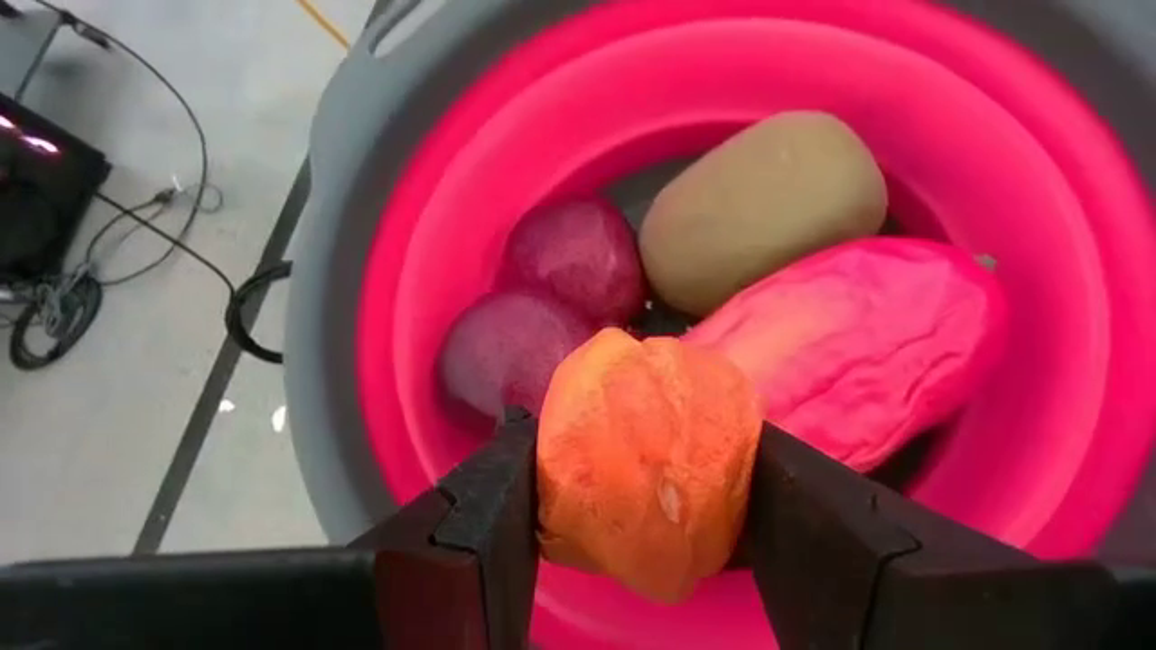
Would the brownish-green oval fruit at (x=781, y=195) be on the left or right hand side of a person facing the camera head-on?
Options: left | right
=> left
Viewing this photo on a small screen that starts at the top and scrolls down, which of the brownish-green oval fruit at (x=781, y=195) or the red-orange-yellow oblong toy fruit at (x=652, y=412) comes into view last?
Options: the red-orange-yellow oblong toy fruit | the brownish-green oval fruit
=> the red-orange-yellow oblong toy fruit
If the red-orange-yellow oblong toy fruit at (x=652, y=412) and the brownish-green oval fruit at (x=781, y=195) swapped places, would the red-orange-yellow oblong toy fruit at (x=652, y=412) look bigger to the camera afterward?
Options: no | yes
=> no
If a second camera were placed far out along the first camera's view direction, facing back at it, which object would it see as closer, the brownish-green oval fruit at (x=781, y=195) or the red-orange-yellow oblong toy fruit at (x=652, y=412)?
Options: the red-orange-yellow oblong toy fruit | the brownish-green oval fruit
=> the brownish-green oval fruit
